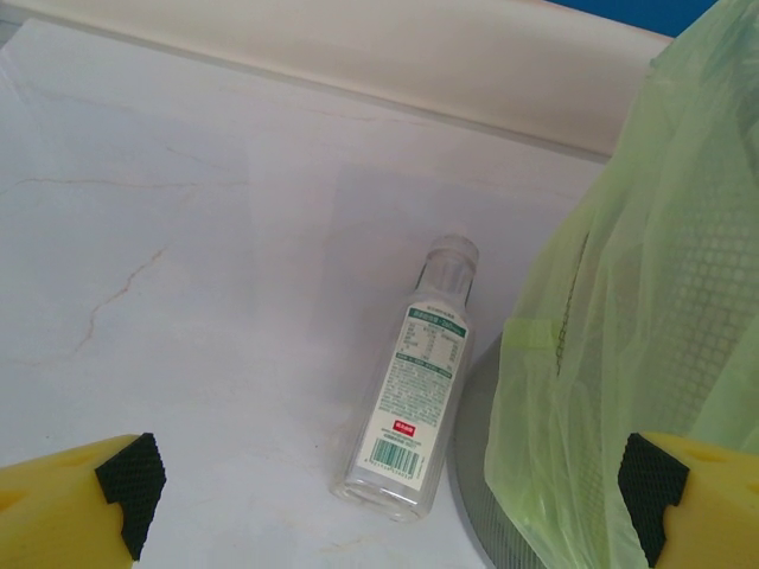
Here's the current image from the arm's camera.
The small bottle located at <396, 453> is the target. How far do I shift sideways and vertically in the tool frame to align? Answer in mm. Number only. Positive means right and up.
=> 7, -123
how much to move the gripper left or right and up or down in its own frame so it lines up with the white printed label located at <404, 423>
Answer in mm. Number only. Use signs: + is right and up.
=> 12, -115
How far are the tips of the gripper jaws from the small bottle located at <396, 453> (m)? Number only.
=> 0.172
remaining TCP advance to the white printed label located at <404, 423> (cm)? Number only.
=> 13.5
